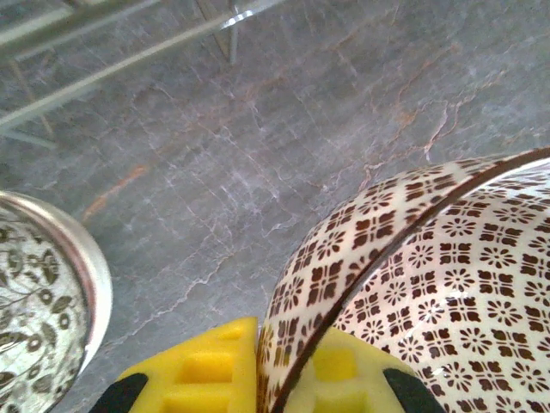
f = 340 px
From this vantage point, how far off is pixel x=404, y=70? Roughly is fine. approximately 24 cm
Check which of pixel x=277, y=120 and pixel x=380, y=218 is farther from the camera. pixel x=277, y=120
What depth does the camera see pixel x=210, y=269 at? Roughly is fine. approximately 23 cm
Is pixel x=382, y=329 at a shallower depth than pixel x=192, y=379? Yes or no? no
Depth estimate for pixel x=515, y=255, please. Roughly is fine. approximately 11 cm
